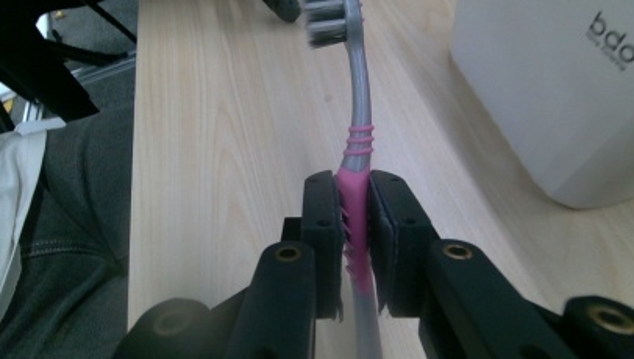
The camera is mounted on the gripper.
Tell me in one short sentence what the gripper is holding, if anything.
The gripper is holding a pink and grey toothbrush by its handle.

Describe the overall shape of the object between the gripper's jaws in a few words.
Long, thin and slightly curved

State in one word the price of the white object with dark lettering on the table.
Unknown

Using depth, how far is the spot at (561, 92) from the spot at pixel (436, 42)? Use cm.
13 cm

What is the depth value of the spot at (561, 92)? Use cm.
14 cm

